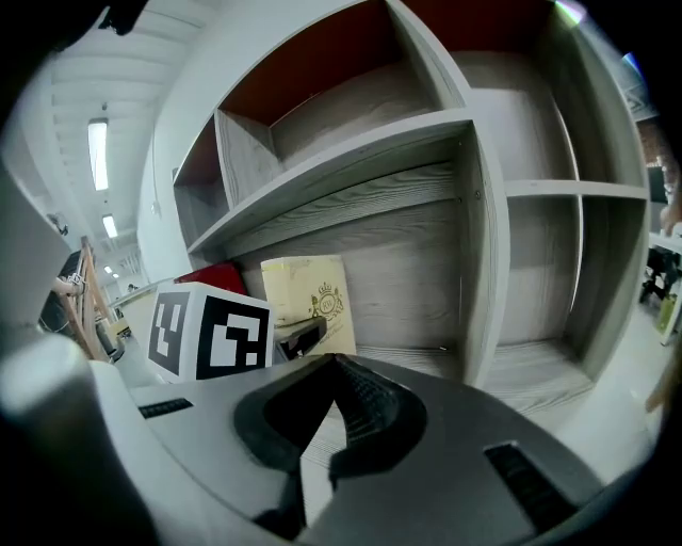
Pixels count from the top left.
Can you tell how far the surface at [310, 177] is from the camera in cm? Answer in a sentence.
The camera is 16.2 cm from the surface at [310, 177].
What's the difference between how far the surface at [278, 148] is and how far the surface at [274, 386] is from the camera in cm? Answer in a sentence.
The surface at [278, 148] sits 22.3 cm further back.
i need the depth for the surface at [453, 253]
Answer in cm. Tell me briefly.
22.4 cm.
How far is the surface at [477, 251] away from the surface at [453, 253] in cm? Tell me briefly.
Roughly 9.2 cm.
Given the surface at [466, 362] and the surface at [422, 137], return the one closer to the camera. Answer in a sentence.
The surface at [422, 137] is closer.
